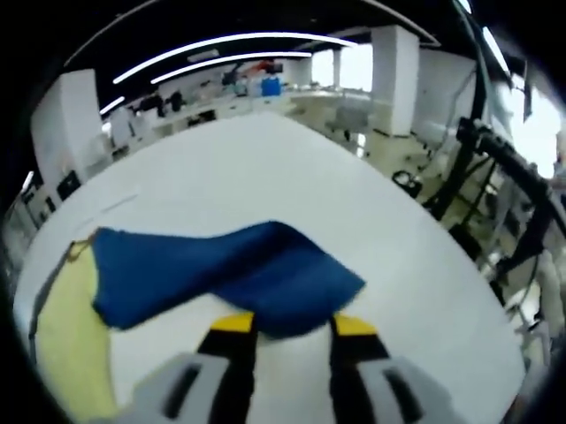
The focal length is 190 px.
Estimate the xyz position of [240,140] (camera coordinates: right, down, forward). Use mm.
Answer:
(-129, -239, 442)

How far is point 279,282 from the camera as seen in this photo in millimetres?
133

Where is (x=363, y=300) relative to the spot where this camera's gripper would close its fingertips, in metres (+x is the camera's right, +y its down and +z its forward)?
(0.047, 0.002, 0.005)

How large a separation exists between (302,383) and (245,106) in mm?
2309

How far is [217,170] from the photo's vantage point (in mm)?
314

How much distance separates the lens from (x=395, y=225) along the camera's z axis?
19.0cm

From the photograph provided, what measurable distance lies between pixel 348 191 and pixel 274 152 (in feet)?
0.621

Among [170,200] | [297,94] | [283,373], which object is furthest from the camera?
[297,94]

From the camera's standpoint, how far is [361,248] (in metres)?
0.171

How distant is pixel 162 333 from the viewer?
4.44 inches

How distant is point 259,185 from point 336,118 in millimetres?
2368

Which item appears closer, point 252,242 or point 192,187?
point 252,242

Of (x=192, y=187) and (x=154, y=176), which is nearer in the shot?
(x=192, y=187)

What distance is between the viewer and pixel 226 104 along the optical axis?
1.675 meters

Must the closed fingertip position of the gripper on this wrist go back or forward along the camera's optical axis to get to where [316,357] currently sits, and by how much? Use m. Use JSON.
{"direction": "back", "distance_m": 0.023}

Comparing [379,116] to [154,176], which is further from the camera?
[379,116]

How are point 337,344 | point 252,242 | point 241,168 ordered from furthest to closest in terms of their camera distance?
point 241,168
point 252,242
point 337,344

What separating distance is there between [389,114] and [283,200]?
3.706 meters

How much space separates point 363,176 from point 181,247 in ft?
0.892

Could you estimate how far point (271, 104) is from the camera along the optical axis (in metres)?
1.822

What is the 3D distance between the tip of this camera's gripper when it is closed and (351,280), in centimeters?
4.1

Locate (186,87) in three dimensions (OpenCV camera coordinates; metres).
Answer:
(-3.220, -4.424, 3.826)

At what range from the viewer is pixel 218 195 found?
0.250m

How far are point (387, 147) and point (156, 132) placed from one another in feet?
10.863

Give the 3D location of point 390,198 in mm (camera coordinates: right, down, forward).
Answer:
(139, -43, 227)

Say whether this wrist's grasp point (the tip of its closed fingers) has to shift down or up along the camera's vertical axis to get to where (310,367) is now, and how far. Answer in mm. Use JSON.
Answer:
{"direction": "down", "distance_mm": 38}

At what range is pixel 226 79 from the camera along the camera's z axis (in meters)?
4.088
